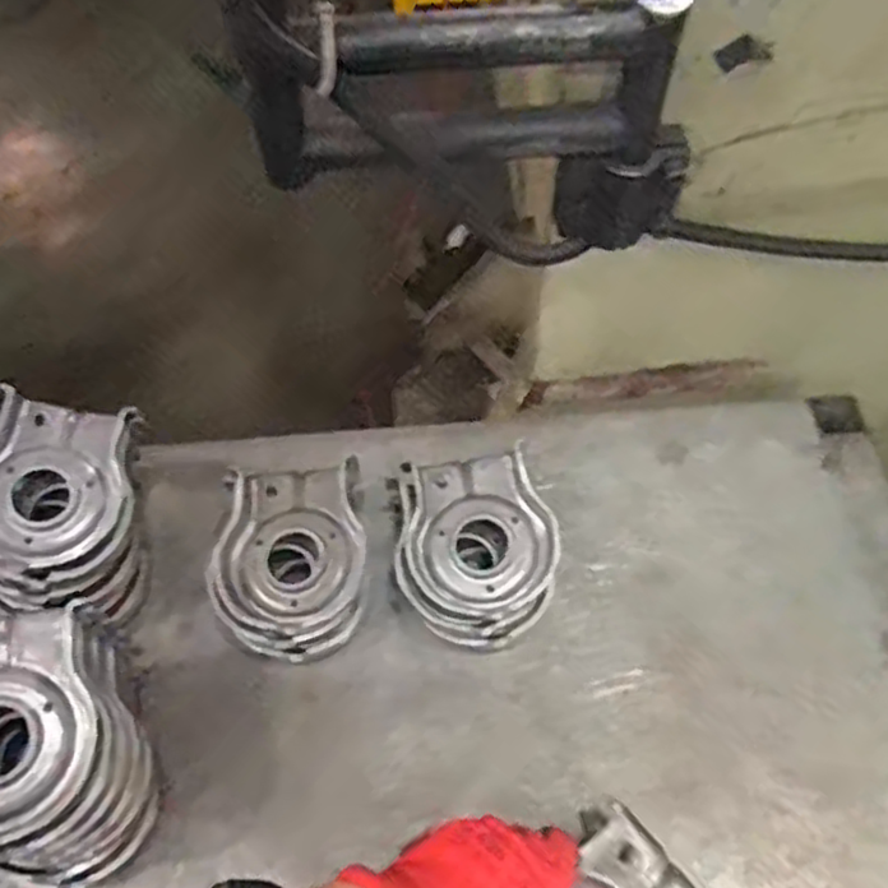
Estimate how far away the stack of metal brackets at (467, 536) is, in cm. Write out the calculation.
Edge pixels: (480, 457), (479, 651)
Actual size ≈ 14.1 cm
Size in pixels = √((480 − 479)² + (651 − 457)²) = 194 px
Focal length ≈ 860 px
Distance = focal length × actual size / size in pixels = 860 × 14.1 / 194 = 62.5 cm
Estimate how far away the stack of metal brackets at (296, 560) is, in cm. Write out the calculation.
Edge pixels: (285, 472), (287, 662)
Actual size ≈ 13.7 cm
Size in pixels = √((287 − 285)² + (662 − 472)²) = 190 px
Distance = focal length × actual size / size in pixels = 860 × 13.7 / 190 = 62.0 cm
